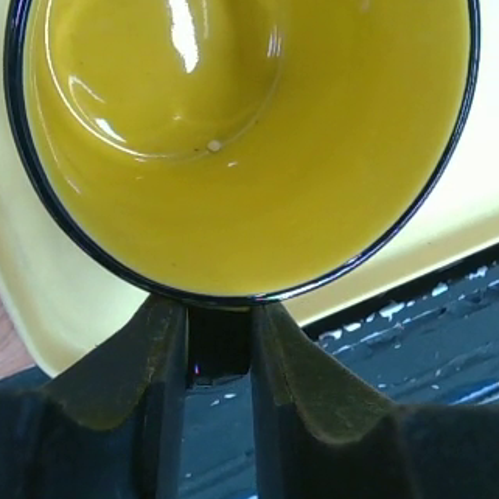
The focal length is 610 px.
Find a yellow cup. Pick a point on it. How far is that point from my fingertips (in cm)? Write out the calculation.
Where the fingertips would meet: at (219, 298), depth ≈ 14.9 cm
Yellow cup: at (241, 34), depth ≈ 17.2 cm
Forward = object depth - fingertip depth = 17.2 - 14.9 = 2.3 cm
Right of the fingertips ≈ 0.6 cm
Down from the fingertips ≈ -7.2 cm
Total distance = sqrt(forward^2 + right^2 + down^2) = sqrt(2.3^2 + 0.6^2 + (-7.2)^2) = 7.6 cm
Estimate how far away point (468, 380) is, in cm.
27.7
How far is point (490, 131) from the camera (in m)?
0.23
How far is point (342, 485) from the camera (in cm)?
4.4
